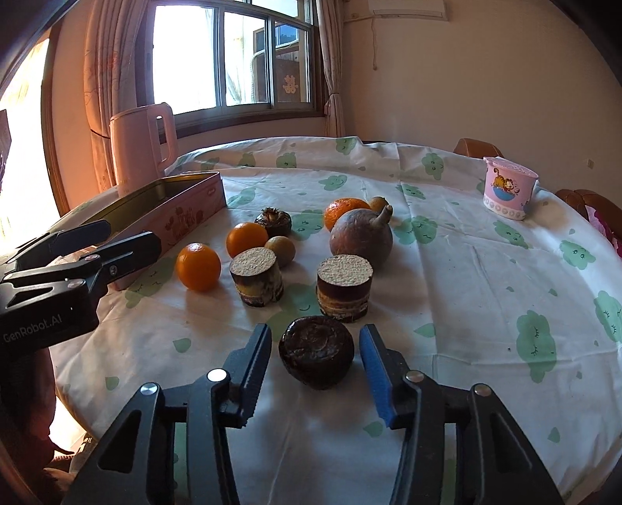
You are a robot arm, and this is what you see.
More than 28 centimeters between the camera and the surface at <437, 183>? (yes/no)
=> yes
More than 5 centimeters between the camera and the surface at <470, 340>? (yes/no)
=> yes
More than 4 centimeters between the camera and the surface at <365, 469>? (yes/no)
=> yes
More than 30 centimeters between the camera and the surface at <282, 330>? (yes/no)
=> no
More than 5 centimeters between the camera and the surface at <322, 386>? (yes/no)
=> yes
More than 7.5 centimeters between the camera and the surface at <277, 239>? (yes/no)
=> yes
